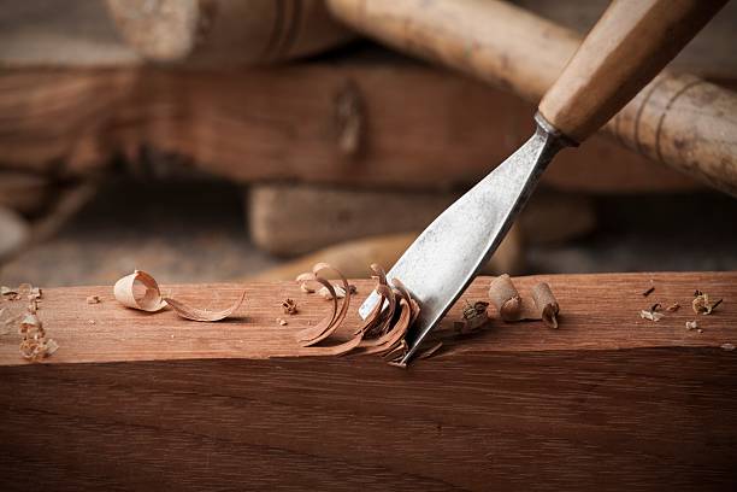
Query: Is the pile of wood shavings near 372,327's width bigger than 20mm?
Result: yes
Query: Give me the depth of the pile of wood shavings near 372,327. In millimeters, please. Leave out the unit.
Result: 553
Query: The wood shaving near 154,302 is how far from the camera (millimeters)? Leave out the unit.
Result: 575
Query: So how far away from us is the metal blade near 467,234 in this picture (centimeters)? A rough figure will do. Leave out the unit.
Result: 56
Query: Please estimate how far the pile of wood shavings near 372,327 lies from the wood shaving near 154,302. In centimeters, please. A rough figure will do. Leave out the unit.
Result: 8
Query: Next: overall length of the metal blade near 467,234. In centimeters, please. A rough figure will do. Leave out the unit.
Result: 10
